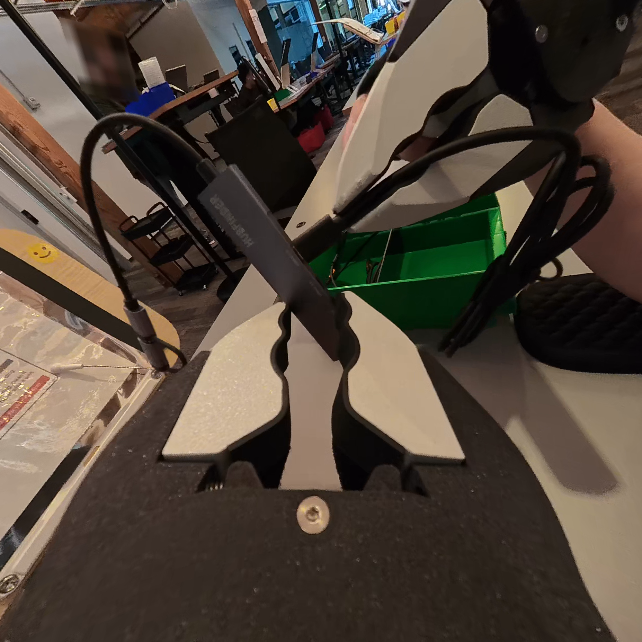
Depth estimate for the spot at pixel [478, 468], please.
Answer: around 2.4 inches
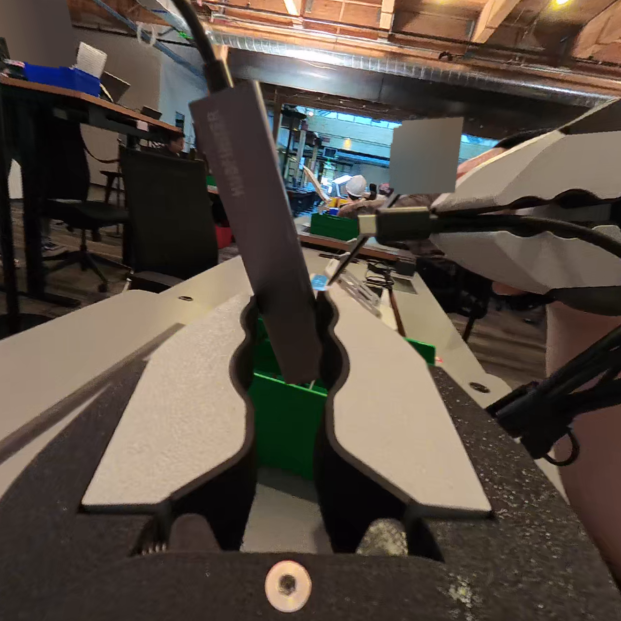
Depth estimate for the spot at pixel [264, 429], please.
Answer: around 13.9 inches
